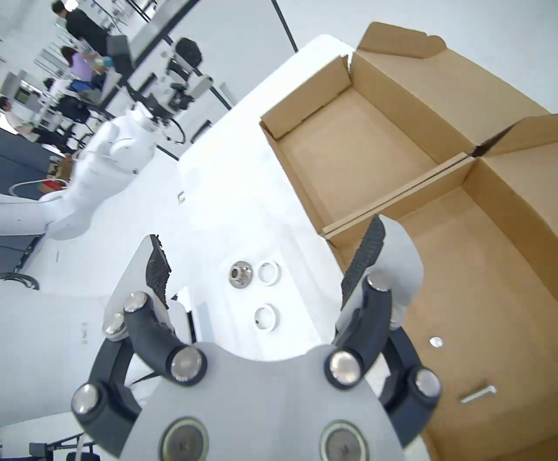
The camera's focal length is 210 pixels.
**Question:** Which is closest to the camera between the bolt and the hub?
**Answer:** the bolt

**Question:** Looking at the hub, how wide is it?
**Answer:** roughly 48 millimetres

